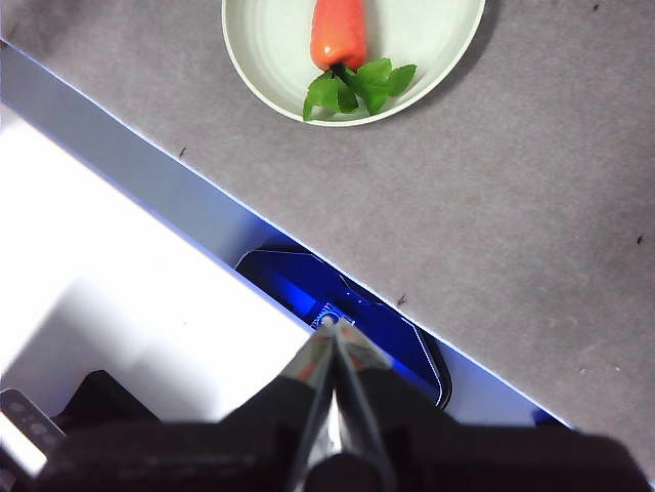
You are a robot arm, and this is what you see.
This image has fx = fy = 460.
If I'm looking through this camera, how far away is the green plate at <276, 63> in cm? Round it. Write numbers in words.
Thirty-seven centimetres.

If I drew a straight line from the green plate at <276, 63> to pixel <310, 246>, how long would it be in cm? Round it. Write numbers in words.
Fifteen centimetres.

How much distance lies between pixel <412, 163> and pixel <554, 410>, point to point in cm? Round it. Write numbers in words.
Twenty centimetres.

